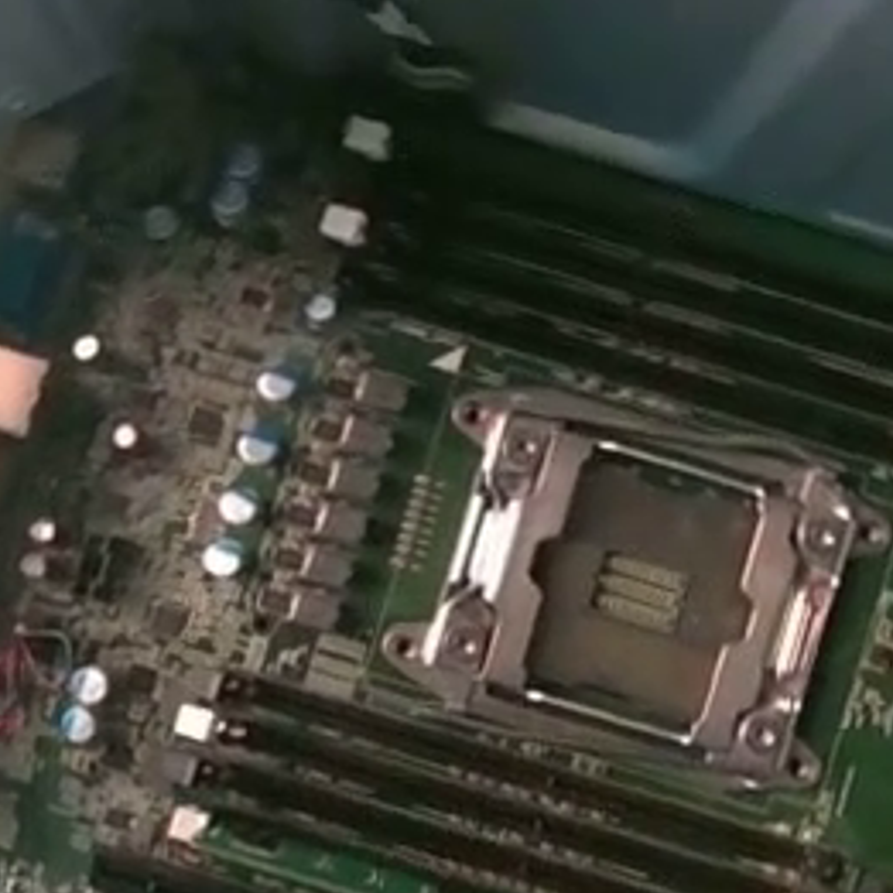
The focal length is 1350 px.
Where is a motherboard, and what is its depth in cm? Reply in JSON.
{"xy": [555, 603], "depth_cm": 30.7}
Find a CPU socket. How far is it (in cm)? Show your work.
Location: (648, 569)
Edges: (463, 531), (820, 638)
Size in pixels = √((820 − 463)² + (638 − 531)²) = 373 px
Real size ≈ 8.4 cm
Depth = focal length × real size / size in pixels = 1350 × 8.4 / 373 = 30.4 cm
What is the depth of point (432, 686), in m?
0.310
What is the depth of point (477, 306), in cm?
31.1
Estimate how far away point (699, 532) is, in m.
0.307
